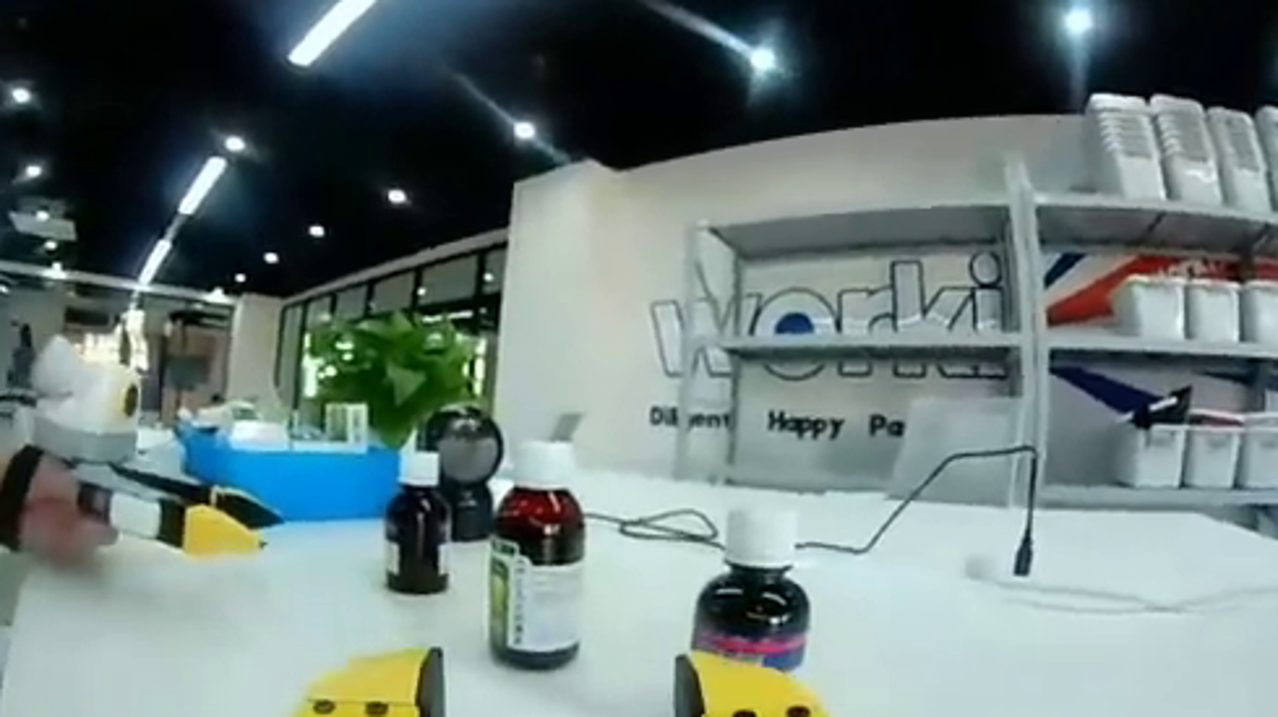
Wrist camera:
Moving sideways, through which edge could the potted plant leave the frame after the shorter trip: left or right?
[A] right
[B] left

B

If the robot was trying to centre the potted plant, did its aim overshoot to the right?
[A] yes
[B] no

A

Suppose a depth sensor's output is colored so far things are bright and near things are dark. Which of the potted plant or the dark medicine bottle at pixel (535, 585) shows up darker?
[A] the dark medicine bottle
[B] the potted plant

A

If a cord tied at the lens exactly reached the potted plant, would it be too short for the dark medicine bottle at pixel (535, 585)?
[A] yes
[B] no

B

